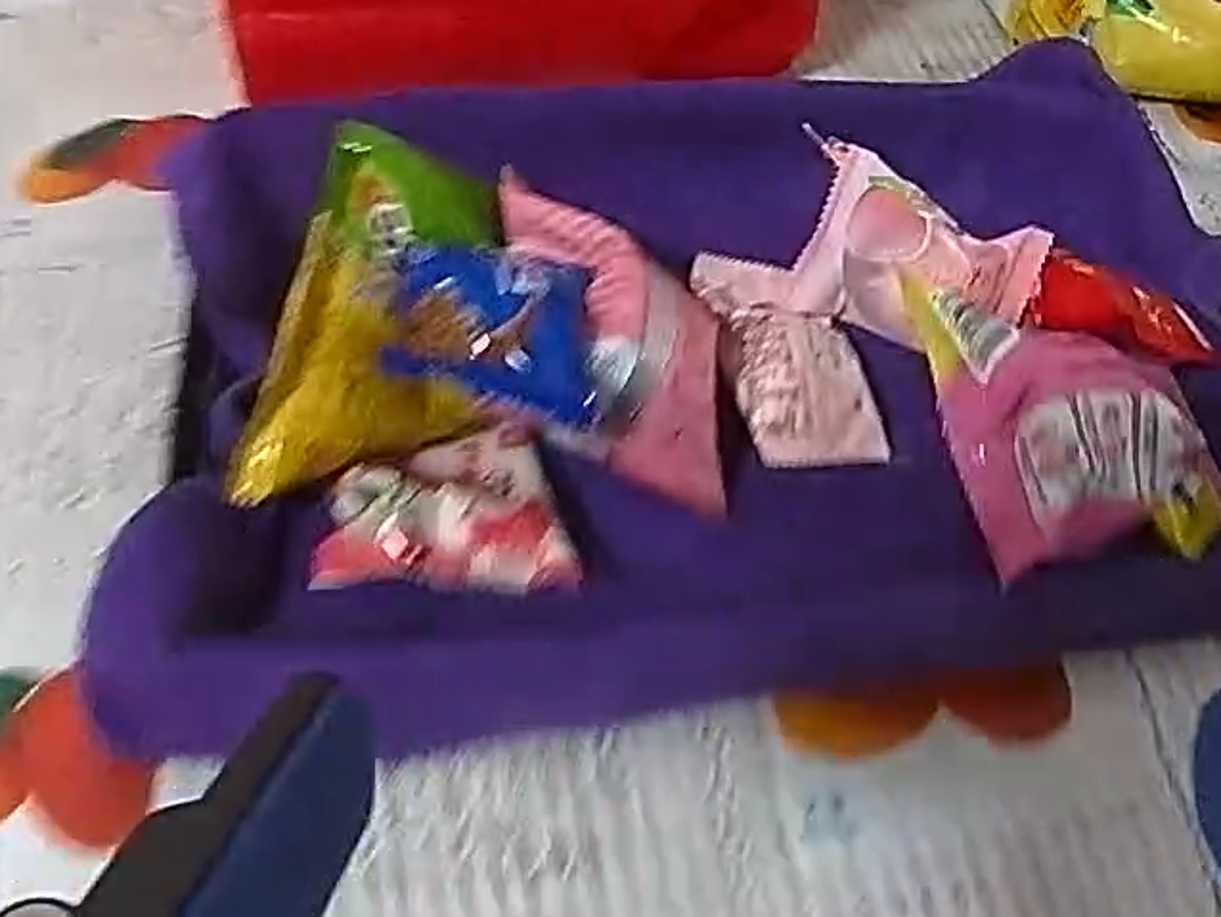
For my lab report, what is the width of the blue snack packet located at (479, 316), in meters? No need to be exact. Around 0.05 m, I'd say.
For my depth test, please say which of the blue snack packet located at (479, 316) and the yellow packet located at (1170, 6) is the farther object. I think the yellow packet.
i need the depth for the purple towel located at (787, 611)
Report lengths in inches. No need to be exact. 11 in or so.
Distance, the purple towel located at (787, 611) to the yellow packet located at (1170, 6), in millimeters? Straight line: 343 mm.
